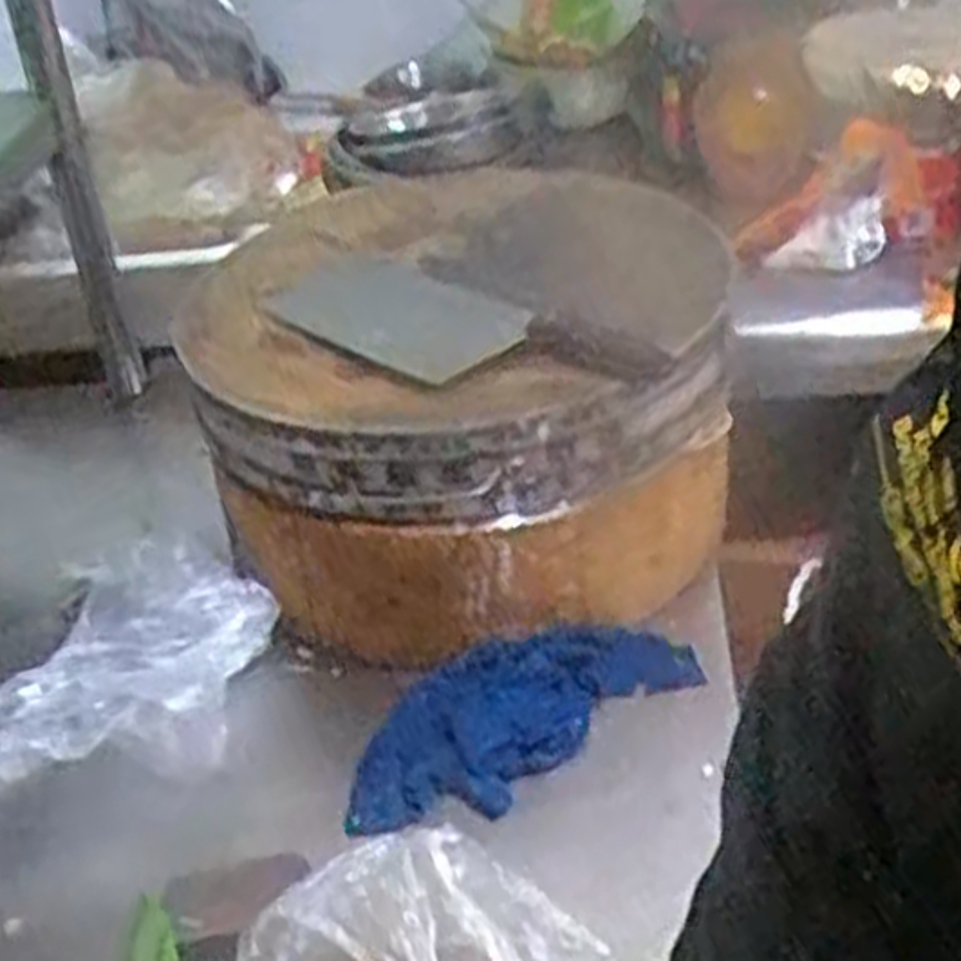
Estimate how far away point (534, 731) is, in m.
0.907
